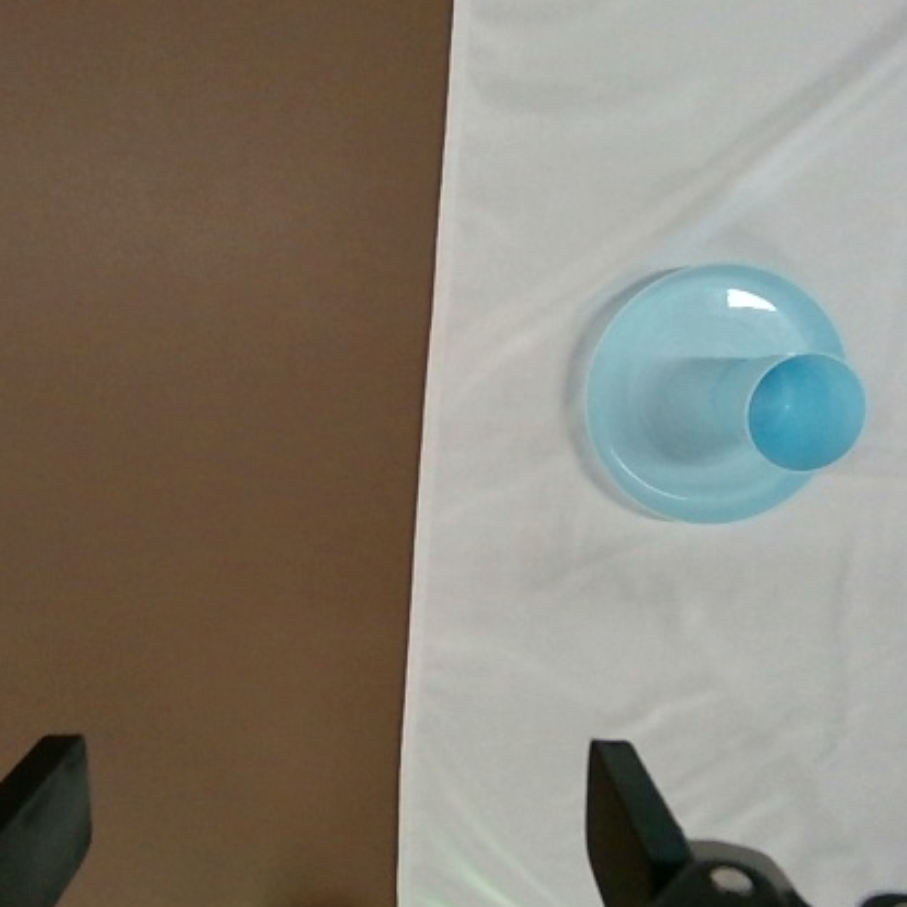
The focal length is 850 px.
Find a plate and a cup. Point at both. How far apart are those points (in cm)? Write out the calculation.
Plate: at (658, 404), depth ≈ 60.8 cm
Cup: at (807, 408), depth ≈ 54.7 cm
Difference across the image ≈ 7.8 cm
Depth difference = 60.8 − 54.7 = 6.1 cm
Distance = √(difference across the image² + depth difference²) = √(7.8² + 6.1²) = 9.9 cm
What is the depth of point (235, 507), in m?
0.643
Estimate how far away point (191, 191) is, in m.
0.600
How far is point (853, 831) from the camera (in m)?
0.666
